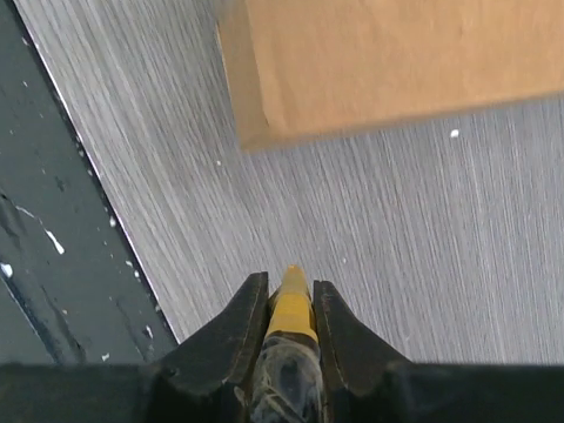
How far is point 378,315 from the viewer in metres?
0.29

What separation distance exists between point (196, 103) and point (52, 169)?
76mm

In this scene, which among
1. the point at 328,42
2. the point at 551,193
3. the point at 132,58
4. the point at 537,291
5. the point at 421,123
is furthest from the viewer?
the point at 537,291

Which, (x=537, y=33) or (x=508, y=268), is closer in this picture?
(x=537, y=33)

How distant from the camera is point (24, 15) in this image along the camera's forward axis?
0.21 m

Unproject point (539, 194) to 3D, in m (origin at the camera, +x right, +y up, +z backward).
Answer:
(0.165, 0.011, -0.287)

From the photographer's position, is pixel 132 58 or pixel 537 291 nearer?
pixel 132 58

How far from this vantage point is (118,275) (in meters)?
0.25

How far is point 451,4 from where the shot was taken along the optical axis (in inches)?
5.75

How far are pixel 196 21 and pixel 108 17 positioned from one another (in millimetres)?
39

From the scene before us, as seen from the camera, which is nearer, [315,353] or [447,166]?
[315,353]

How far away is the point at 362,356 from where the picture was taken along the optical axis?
7.9cm

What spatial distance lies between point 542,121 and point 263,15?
21.0cm

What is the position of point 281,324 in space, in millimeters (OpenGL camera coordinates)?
(0, -24, -97)

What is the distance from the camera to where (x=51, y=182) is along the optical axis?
0.744 ft

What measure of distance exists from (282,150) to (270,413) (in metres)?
0.18

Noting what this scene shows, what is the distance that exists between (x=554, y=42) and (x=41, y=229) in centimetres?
23.6

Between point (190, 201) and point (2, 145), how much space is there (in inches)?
3.52

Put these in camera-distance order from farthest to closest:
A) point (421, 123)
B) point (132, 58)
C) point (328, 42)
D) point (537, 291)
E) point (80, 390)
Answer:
point (537, 291), point (421, 123), point (132, 58), point (328, 42), point (80, 390)

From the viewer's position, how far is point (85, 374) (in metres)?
0.03

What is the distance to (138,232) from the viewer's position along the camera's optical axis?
24.3 centimetres

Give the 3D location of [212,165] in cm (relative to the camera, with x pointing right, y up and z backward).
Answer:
(-3.6, 2.4, -24.0)

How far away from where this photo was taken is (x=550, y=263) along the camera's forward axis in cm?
30.6
